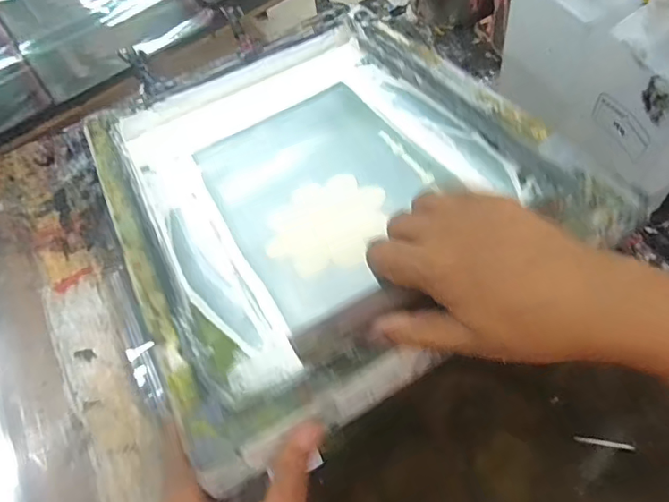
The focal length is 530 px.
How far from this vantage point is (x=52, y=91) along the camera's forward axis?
1179 millimetres

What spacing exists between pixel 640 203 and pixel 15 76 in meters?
1.323

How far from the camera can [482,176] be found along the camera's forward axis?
0.462 metres

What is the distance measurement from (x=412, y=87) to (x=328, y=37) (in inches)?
5.77

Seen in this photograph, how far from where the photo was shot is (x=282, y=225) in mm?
485

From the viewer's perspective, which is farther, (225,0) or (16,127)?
(225,0)

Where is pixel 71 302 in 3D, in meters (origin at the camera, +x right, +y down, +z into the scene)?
(-0.258, 0.048, 0.560)

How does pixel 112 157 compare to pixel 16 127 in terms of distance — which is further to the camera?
pixel 16 127

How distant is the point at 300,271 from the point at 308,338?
0.143 m

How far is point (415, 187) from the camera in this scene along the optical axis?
0.475 metres

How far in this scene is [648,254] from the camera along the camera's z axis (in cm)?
49.3

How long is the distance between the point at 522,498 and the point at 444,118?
389 millimetres

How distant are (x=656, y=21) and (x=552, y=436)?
1.309 ft

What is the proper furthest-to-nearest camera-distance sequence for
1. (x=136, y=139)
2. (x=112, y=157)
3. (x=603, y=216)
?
(x=136, y=139) > (x=112, y=157) > (x=603, y=216)

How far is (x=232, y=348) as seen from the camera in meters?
0.418

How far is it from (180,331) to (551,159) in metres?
0.313

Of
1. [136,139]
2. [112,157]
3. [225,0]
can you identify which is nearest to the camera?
[112,157]

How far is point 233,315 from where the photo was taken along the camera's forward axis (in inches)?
17.21

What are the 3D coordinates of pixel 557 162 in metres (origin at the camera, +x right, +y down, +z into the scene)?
(0.180, -0.072, 0.407)

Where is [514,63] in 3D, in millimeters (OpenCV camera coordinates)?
(180, -188, 500)

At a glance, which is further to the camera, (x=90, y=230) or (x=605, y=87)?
(x=90, y=230)

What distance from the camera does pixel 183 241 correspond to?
50.1cm

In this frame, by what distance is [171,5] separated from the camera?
50.21 inches
